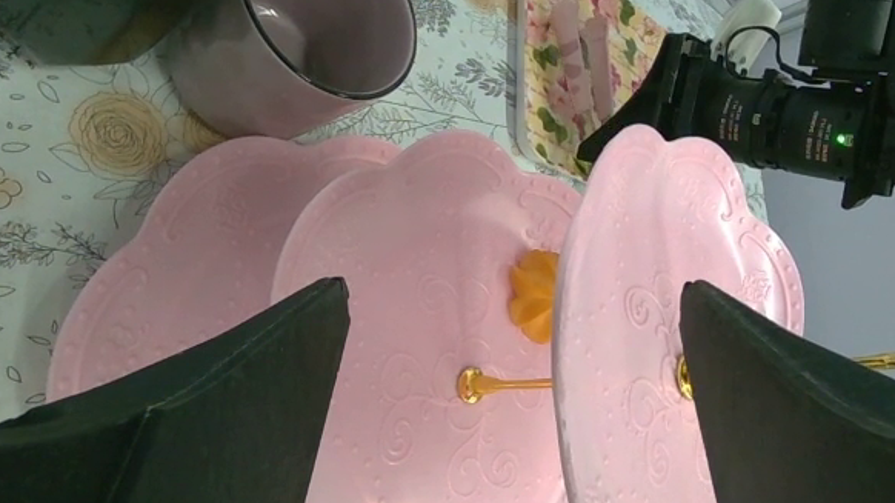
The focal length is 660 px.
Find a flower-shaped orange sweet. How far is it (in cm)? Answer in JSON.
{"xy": [537, 268], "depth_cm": 29.5}
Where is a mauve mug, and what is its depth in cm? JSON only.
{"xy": [265, 83], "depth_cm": 27.6}
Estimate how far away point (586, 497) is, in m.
0.14
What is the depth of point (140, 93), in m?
0.30
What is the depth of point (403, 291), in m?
0.25
